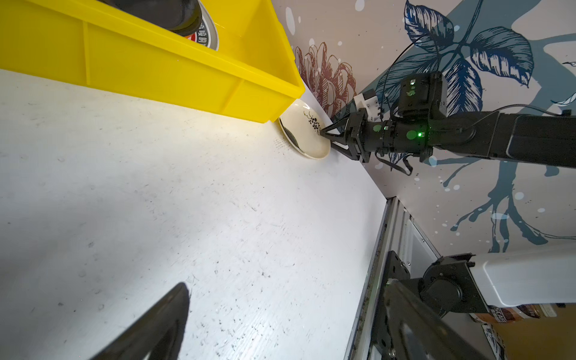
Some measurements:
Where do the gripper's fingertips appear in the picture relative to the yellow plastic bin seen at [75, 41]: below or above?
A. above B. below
B
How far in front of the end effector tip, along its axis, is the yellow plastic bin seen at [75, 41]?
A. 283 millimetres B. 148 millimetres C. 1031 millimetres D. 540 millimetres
B
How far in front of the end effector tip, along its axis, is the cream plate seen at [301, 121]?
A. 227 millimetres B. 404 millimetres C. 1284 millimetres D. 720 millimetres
B
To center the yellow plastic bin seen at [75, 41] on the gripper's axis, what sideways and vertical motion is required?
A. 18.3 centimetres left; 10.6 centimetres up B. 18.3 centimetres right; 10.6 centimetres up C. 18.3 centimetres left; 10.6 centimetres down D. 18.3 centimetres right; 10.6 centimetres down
A
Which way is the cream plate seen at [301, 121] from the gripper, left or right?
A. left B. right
B
